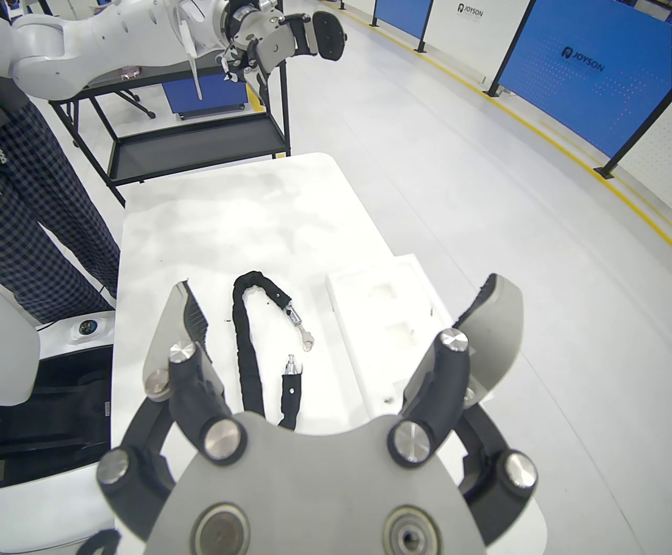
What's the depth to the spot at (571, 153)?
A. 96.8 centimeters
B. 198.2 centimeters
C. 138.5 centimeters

B. 198.2 centimeters

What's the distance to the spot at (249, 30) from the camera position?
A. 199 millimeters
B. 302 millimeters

B. 302 millimeters

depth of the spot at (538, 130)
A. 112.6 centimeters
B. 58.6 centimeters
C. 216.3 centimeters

C. 216.3 centimeters

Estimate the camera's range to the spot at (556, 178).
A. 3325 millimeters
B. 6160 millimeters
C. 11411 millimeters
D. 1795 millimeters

D. 1795 millimeters

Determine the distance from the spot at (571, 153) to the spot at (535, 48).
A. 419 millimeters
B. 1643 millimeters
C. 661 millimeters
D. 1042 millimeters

D. 1042 millimeters

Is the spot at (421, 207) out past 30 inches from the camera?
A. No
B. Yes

B. Yes

